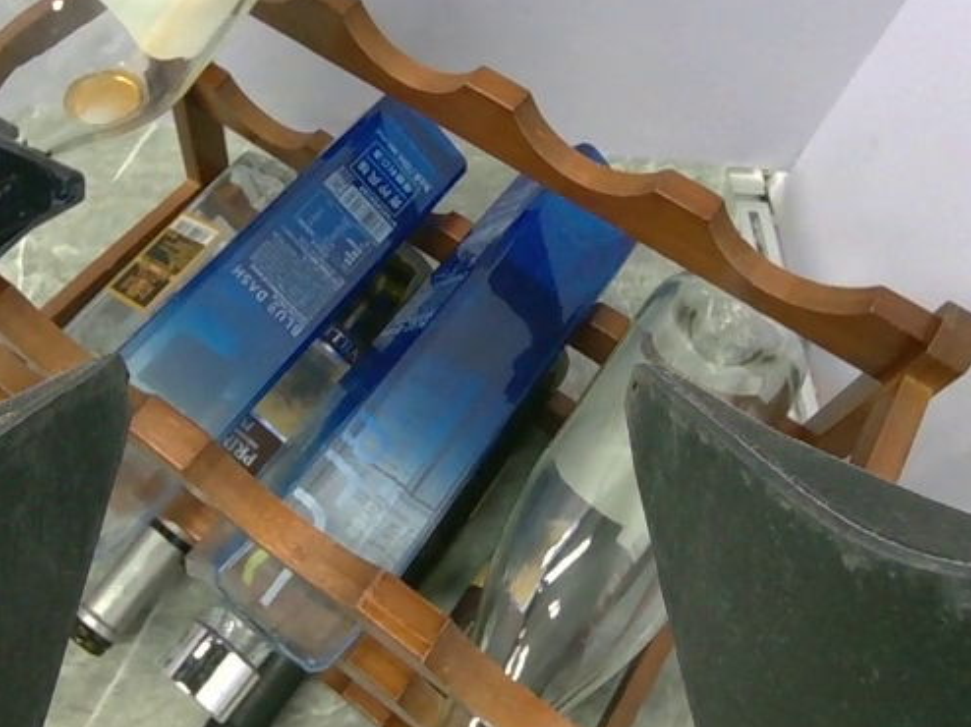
forward gap from the gripper tips along the gripper's axis to the silver cap at x=209, y=669: 0.8 cm
side offset from the jaws to the blue bottle at x=209, y=354: 8.1 cm left
lateral correction for the silver cap at x=209, y=669: left
